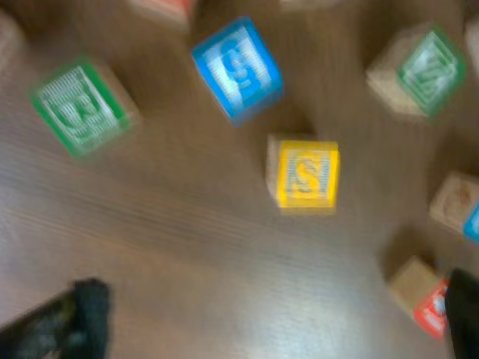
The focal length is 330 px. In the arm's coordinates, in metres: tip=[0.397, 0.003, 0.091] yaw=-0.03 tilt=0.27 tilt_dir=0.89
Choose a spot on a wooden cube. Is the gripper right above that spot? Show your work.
Wooden cube: pixel (418, 287)
Where the gripper would land: (236, 197)
Offset right in the picture ≈ 0.114 m
Offset up in the picture ≈ -0.060 m
Picture right, in the arm's axes = (cos(yaw), sin(yaw)) = (cos(-0.03), sin(-0.03)) = (1.000, -0.030)
Picture up, in the arm's axes = (-sin(yaw), cos(yaw)) = (0.030, 1.000)
Move = offset right × picture right + offset up × picture up = 0.114 × (1.000, -0.030) + (-0.060) × (0.030, 1.000) = (0.112, -0.063) m
Target = tip + move = (0.397, 0.003) + (0.112, -0.063) = (0.509, -0.060) m
Distance to move = √(0.112² + (-0.063)²) = 0.129 m
Lined up (within 0.02 m)? 0.129 ≥ 0.02, so no
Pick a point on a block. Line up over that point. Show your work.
Block: pixel (237, 66)
Where the gripper would land: (236, 197)
Offset right in the picture ≈ -0.002 m
Offset up in the picture ≈ 0.070 m
Picture right, in the arm's axes = (cos(yaw), sin(yaw)) = (cos(-0.03), sin(-0.03)) = (1.000, -0.030)
Picture up, in the arm's axes = (-sin(yaw), cos(yaw)) = (0.030, 1.000)
Move = offset right × picture right + offset up × picture up = -0.002 × (1.000, -0.030) + 0.070 × (0.030, 1.000) = (0.000, 0.070) m
Target = tip + move = (0.397, 0.003) + (0.000, 0.070) = (0.397, 0.073) m
Distance to move = √(0.000² + 0.070²) = 0.070 m
Lined up before the move (within 0.02 m)? 0.070 ≥ 0.02, so no
